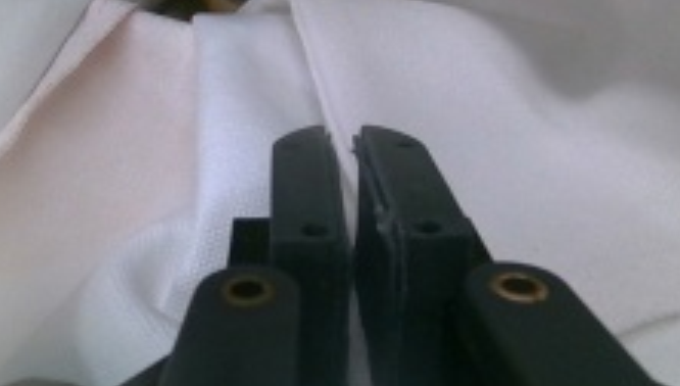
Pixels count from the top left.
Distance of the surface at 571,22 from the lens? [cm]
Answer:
19.5 cm.
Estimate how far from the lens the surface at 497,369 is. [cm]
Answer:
6.6 cm.
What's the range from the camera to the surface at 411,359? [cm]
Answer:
8.3 cm.
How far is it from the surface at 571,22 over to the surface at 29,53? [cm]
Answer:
15.2 cm.
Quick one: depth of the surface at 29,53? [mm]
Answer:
169 mm.
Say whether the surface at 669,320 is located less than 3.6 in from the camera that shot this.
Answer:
Nope.
